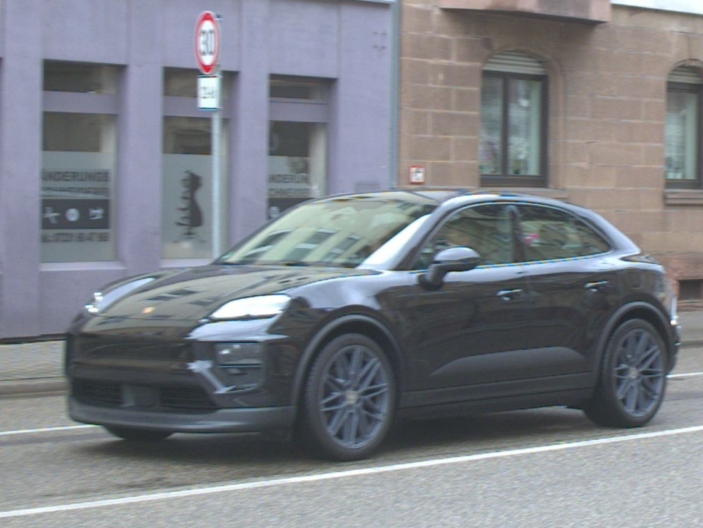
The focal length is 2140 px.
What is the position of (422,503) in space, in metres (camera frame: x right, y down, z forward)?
(0.37, 1.23, 11.11)

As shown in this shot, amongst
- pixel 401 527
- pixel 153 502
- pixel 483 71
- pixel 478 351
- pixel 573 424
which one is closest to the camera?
pixel 401 527

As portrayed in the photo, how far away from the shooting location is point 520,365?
1354cm

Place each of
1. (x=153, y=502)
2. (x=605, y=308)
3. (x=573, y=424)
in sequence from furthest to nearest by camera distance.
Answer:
1. (x=573, y=424)
2. (x=605, y=308)
3. (x=153, y=502)

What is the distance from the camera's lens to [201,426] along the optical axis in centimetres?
1228

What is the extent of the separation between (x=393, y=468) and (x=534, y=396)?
157 cm

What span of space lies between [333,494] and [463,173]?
14.6 m

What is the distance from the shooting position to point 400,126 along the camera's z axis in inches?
973

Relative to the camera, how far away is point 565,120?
27684mm

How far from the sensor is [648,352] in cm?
1464

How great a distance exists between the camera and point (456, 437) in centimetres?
1444

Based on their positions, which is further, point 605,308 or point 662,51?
point 662,51

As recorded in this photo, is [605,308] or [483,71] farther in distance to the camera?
[483,71]

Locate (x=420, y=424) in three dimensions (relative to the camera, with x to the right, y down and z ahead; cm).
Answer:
(42, 97, 1304)

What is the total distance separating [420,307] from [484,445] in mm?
1452

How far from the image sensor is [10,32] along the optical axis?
2066 centimetres

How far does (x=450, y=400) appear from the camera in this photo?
13.2 metres

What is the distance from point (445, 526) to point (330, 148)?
47.7ft

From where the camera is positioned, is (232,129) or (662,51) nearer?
(232,129)

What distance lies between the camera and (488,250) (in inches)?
553

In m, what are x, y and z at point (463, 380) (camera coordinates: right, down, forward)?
(0.69, 0.71, 13.23)

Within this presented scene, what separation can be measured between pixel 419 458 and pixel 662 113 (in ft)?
54.4

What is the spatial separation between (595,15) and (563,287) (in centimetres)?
1314
